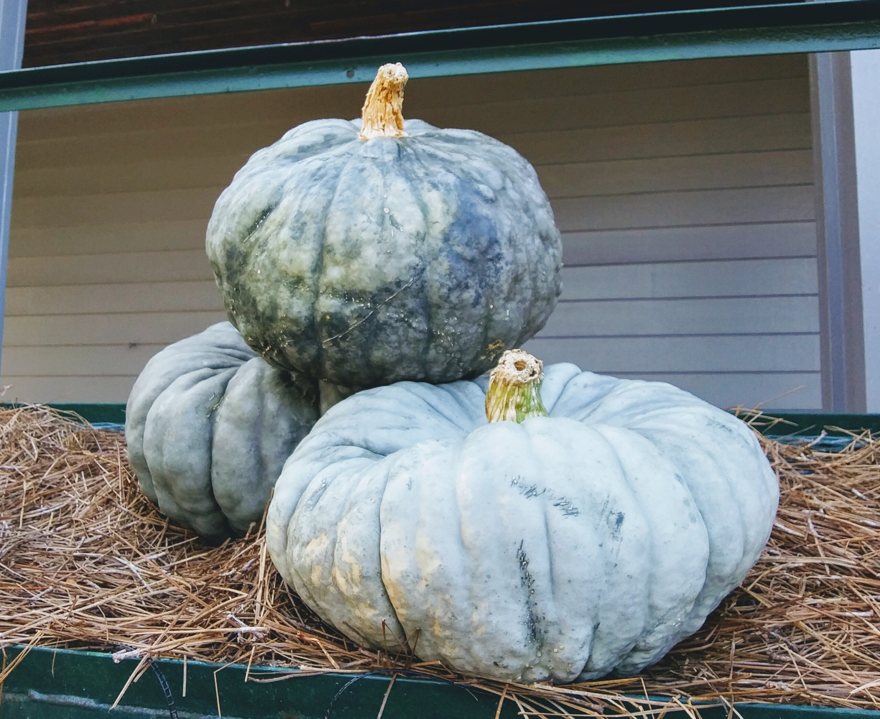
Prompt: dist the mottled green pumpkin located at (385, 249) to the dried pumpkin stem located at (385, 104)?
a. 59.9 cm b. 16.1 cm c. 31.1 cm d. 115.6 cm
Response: b. 16.1 cm

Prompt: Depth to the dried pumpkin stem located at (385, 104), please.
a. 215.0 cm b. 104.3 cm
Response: b. 104.3 cm

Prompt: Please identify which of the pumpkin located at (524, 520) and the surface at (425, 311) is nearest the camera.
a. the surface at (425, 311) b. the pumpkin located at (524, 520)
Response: b. the pumpkin located at (524, 520)

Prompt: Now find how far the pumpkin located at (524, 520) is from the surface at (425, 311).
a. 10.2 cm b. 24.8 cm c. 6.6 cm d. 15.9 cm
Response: b. 24.8 cm

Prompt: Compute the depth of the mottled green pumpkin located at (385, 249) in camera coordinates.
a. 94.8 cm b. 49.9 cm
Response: a. 94.8 cm

